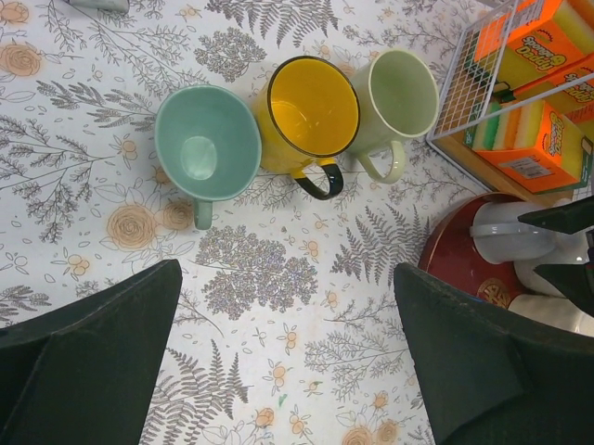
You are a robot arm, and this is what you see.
Q: Quick one: lateral offset from the jaws to the yellow mug @ (306,108)?
A: 1.7 cm to the right
Q: Say whether the pale green ceramic mug @ (394,85) is left of the gripper.
A: no
Q: hand lined up w/ the teal mug @ (207,134) to within 5 cm?
A: no
Q: In this picture, the white mug @ (502,238) is left of the gripper or right?
A: right
Q: What's the lateral misalignment of the red plate @ (450,257) relative to the jaws?
A: 20.7 cm to the right
Q: What is the projected distance from the fingertips to the pale green ceramic mug @ (394,85) along the approach direction?
A: around 27.3 cm
